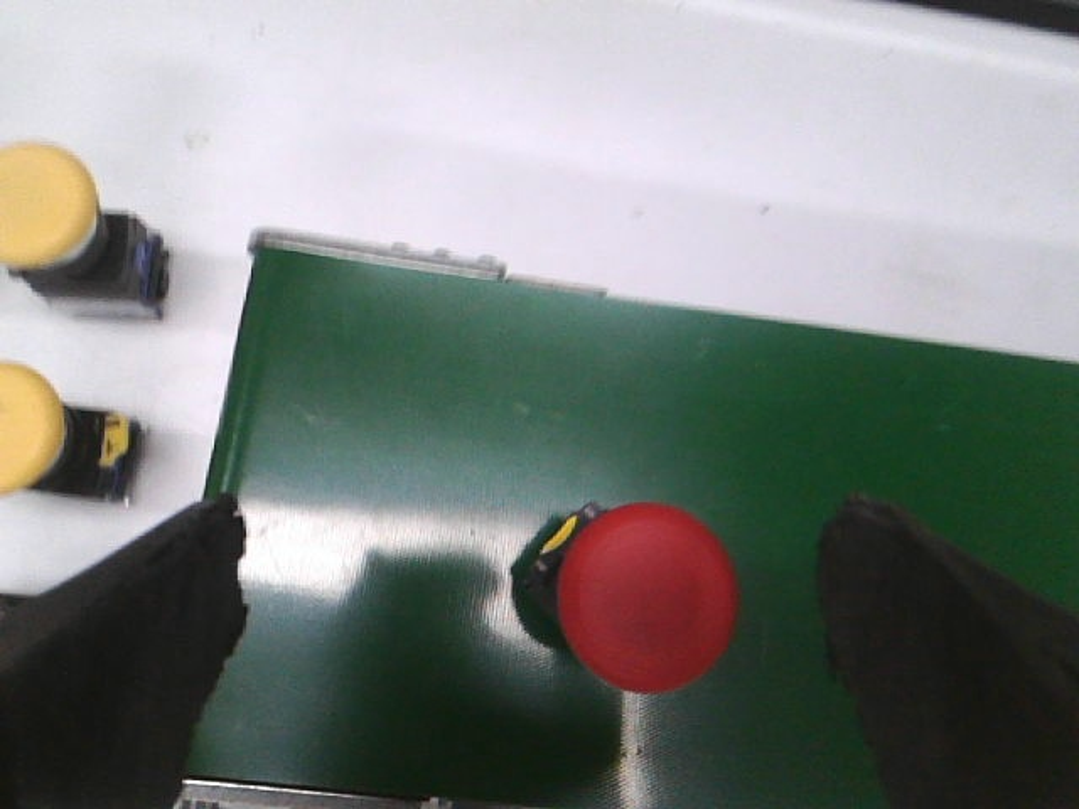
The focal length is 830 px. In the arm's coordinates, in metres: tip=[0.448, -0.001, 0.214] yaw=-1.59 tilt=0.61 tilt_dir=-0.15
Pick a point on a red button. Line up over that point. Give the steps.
Red button: at (646, 577)
Going straight down, the gripper lands at: (482, 592)
Offset right in the image ≈ 0.032 m
Offset up in the image ≈ 0.006 m
Image right, in the arm's axes = (cos(yaw), sin(yaw)) = (cos(-1.59), sin(-1.59)) = (-0.019, -1.000)
Image up, in the arm's axes = (-sin(yaw), cos(yaw)) = (1.000, -0.019)
Move = offset right × image right + offset up × image up = 0.032 × (-0.019, -1.000) + 0.006 × (1.000, -0.019) = (0.005, -0.032) m
Target = tip + move = (0.448, -0.001) + (0.005, -0.032) = (0.453, -0.033) m
Distance to move = √(0.005² + (-0.032)²) = 0.032 m
Lined up to begin with (within 0.02 m)? 0.032 ≥ 0.02, so no
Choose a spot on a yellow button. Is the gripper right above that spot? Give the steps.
Yellow button: at (46, 189)
Going straight down, the gripper lands at: (482, 592)
Offset right in the image ≈ -0.135 m
Offset up in the image ≈ 0.112 m
Image right, in the arm's axes = (cos(yaw), sin(yaw)) = (cos(-1.59), sin(-1.59)) = (-0.019, -1.000)
Image up, in the arm's axes = (-sin(yaw), cos(yaw)) = (1.000, -0.019)
Move = offset right × image right + offset up × image up = -0.135 × (-0.019, -1.000) + 0.112 × (1.000, -0.019) = (0.115, 0.133) m
Target = tip + move = (0.448, -0.001) + (0.115, 0.133) = (0.563, 0.132) m
Distance to move = √(0.115² + 0.133²) = 0.176 m
Lined up (within 0.02 m)? 0.176 ≥ 0.02, so no
